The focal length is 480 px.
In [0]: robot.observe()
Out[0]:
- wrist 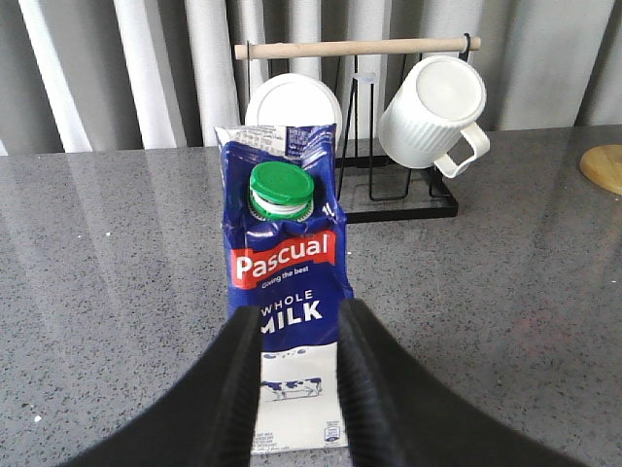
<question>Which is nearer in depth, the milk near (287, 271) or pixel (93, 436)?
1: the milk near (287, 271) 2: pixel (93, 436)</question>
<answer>1</answer>
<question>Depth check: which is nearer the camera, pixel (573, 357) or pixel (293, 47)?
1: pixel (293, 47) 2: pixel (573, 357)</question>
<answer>2</answer>
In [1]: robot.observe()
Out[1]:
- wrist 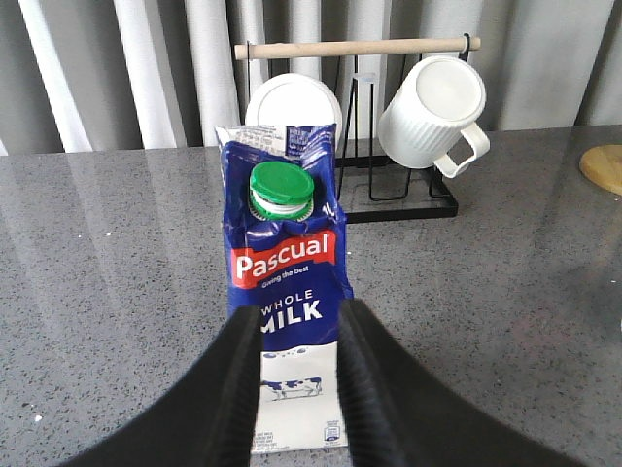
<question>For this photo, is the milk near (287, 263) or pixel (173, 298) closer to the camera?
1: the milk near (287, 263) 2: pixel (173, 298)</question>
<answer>1</answer>
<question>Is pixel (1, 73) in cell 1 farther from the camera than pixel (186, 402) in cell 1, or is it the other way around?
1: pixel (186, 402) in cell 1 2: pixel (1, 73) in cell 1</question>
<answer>2</answer>
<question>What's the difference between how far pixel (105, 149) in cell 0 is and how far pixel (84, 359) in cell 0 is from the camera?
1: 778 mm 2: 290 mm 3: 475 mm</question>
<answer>2</answer>
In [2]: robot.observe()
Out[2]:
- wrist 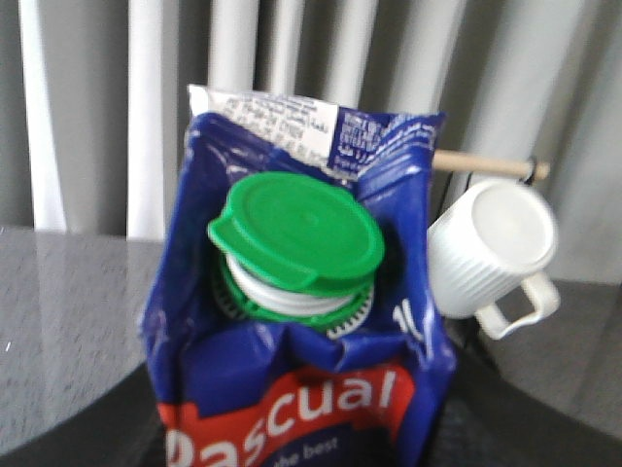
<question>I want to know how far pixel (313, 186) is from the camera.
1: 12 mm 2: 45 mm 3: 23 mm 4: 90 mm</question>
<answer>4</answer>
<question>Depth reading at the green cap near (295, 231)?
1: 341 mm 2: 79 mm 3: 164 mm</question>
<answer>2</answer>
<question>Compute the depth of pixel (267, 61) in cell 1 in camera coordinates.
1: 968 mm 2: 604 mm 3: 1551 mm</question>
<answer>2</answer>
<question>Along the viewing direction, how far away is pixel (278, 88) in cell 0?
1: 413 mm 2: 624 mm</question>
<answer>1</answer>
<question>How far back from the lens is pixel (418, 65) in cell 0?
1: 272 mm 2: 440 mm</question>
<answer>2</answer>
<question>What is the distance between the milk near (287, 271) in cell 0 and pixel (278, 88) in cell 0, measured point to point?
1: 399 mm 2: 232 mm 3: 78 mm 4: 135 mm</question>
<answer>2</answer>
